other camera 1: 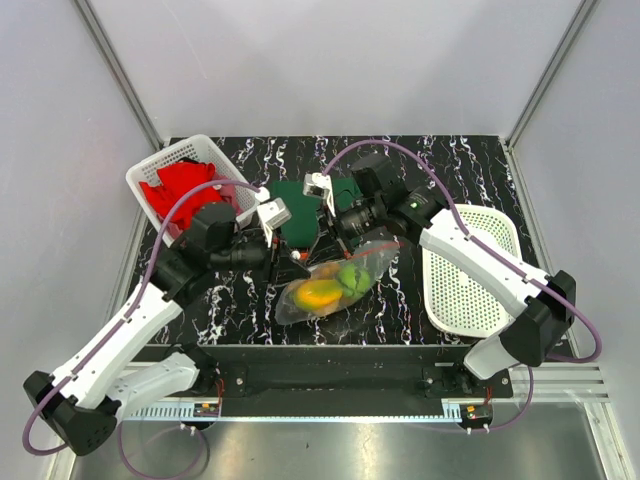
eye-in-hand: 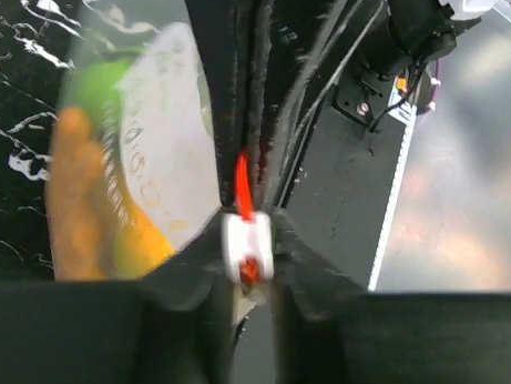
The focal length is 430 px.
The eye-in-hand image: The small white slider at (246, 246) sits 0.046 m from the gripper's fingertips.
